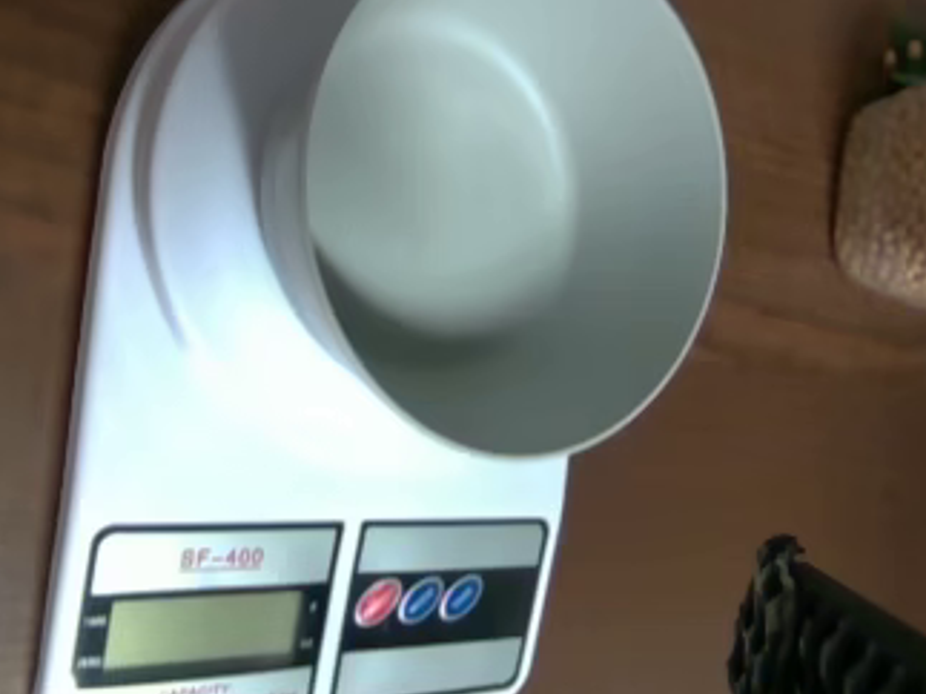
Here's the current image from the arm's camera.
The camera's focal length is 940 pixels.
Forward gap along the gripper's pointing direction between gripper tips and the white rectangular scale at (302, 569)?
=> Roughly 4.7 in ahead of the tips.
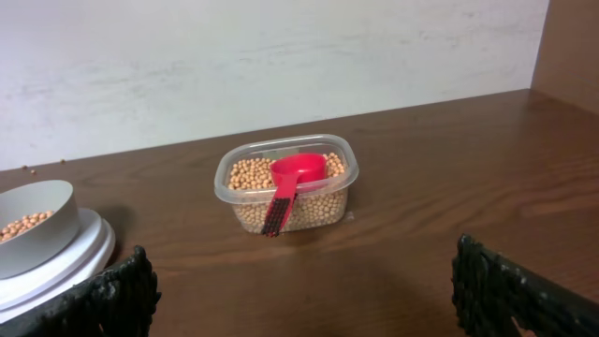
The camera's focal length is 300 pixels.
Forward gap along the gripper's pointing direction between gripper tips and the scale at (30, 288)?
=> Roughly 5.3 in ahead of the tips.
